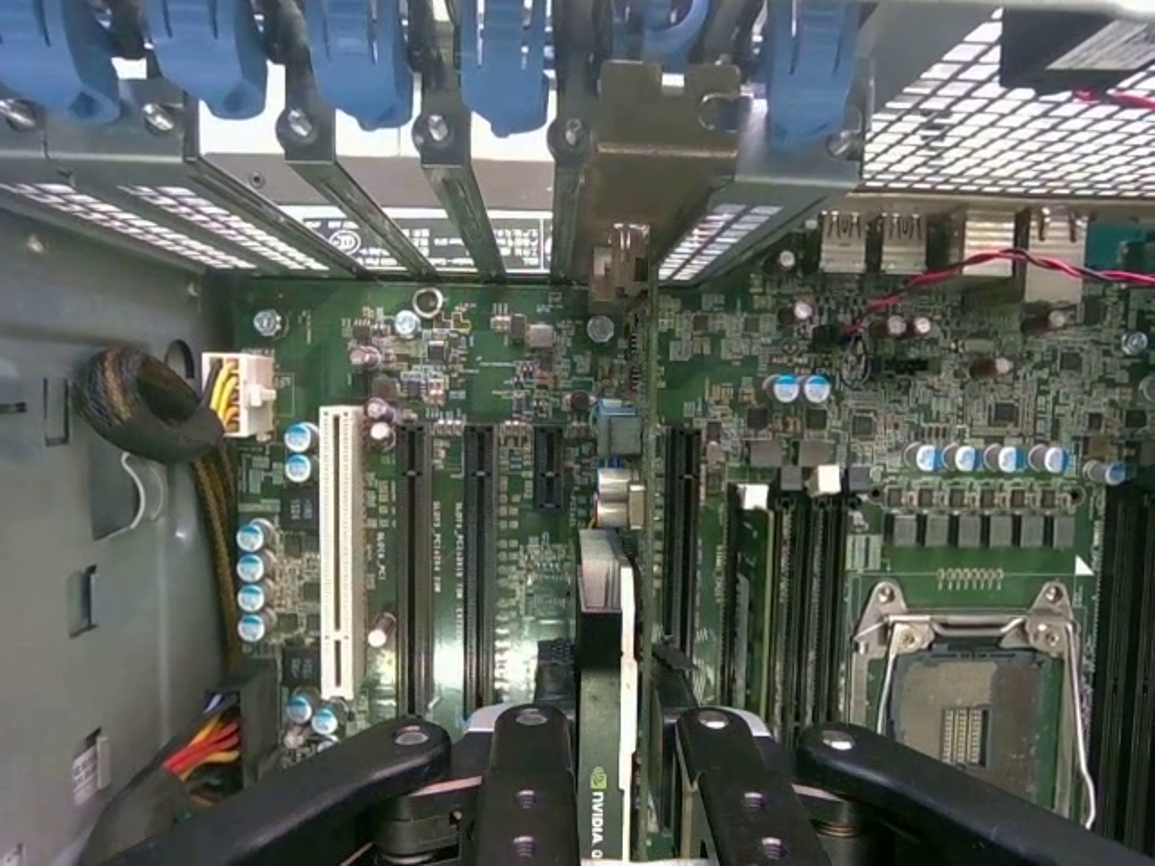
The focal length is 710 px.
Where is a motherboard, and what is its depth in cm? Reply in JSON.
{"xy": [852, 500], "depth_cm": 21.1}
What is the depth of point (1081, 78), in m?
0.09
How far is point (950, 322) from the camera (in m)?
0.22
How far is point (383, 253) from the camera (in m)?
0.18
